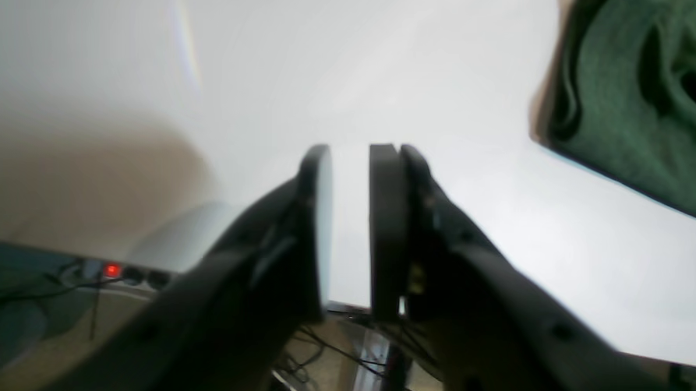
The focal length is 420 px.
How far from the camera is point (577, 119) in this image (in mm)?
196

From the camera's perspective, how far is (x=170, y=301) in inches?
2.69

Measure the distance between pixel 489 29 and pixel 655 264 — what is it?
0.15 metres

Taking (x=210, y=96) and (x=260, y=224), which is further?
(x=210, y=96)

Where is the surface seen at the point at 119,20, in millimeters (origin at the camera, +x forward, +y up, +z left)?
(153, 63, 82)

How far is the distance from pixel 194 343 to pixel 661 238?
0.798 feet

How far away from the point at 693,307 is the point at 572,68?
0.482 feet

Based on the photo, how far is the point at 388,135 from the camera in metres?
0.18

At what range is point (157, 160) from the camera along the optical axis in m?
0.15

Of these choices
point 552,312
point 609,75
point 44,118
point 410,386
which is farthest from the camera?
point 410,386

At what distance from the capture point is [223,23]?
163mm

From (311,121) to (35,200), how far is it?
98 mm

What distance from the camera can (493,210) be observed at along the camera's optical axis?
0.621 ft

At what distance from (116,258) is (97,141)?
0.04m

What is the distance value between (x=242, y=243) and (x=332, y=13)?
0.12 m

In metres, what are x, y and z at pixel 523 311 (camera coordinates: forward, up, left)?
(0.064, -0.018, -0.027)

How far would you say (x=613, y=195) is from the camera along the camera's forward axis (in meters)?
0.21

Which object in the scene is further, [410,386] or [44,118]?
[410,386]

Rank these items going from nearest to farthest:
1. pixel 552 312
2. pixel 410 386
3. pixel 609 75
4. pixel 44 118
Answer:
pixel 552 312, pixel 44 118, pixel 609 75, pixel 410 386

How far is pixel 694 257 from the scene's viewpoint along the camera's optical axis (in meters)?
0.22

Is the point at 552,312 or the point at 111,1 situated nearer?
the point at 552,312

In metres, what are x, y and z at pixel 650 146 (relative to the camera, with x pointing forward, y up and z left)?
(0.208, 0.025, -0.153)

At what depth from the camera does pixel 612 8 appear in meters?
0.20
